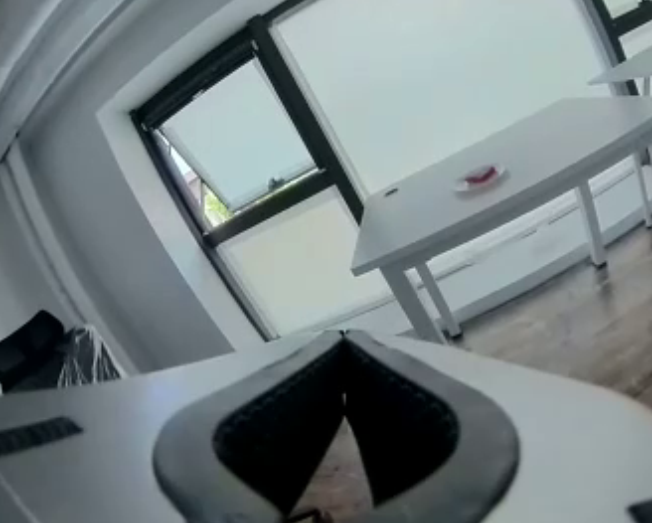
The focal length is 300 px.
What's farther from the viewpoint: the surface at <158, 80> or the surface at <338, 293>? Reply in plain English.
Looks like the surface at <338, 293>.

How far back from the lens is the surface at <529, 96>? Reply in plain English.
Approximately 1.13 metres.

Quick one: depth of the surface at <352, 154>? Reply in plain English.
Somewhere near 1.36 metres.

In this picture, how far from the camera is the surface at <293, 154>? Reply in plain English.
It's about 1.41 metres away.

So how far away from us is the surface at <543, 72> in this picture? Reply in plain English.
1.06 metres or so.

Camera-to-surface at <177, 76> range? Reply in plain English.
1.24 metres or so.

